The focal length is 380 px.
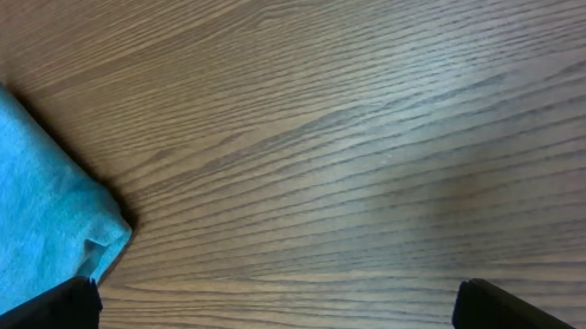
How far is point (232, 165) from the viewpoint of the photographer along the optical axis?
0.32 meters

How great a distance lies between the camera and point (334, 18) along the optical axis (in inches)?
11.03

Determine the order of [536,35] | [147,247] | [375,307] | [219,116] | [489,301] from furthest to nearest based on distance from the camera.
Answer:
1. [147,247]
2. [219,116]
3. [375,307]
4. [536,35]
5. [489,301]

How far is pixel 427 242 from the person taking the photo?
27.1 cm

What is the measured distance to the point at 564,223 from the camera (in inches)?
9.56

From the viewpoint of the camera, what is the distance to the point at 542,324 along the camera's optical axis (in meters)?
0.07

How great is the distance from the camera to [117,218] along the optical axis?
329 mm

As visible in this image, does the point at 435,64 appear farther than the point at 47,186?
No

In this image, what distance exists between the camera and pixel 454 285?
0.27 m

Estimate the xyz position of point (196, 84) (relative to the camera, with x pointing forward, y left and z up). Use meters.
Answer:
(0.323, 0.083, 0.069)

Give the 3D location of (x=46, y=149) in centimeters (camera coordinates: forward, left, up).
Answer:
(34.5, 23.0, 1.4)

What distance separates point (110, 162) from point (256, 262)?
0.17 metres

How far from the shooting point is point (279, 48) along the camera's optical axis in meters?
0.30

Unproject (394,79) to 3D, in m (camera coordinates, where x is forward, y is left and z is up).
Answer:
(0.270, -0.070, 0.060)

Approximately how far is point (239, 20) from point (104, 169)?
194mm

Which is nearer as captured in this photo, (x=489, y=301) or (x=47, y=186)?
(x=489, y=301)

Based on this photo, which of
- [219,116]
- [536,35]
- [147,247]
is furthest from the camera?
[147,247]

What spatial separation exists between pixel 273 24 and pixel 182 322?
0.893 ft

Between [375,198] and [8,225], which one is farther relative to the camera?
[8,225]

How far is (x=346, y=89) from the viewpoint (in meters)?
0.28

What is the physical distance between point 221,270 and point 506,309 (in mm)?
279

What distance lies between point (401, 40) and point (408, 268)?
0.16 meters

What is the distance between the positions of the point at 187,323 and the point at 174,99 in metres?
0.20
